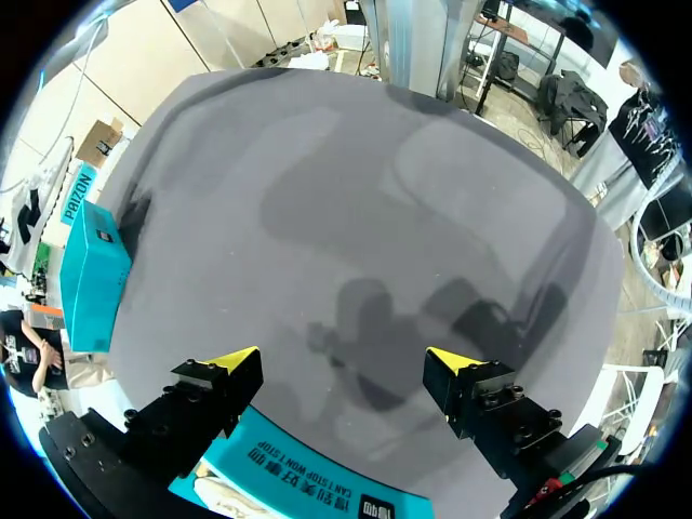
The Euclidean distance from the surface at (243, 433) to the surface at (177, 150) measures 0.64m.
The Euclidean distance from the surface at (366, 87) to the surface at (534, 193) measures 0.39m.
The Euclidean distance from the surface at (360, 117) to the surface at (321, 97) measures 0.11m.
